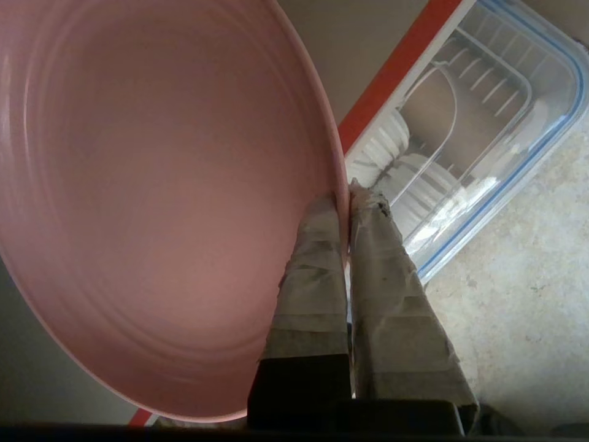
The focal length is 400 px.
The direct distance between the dish at (150, 202) and the point at (65, 138) works out to 4.9 centimeters.
The direct distance between the point at (446, 96) and the point at (556, 273) works out to 38.9 centimeters.
The direct distance between the point at (561, 353) and the point at (125, 21) works out to 68.6 centimeters.
The direct distance between the point at (62, 92) and the point at (277, 264) works out to 12.4 centimeters.
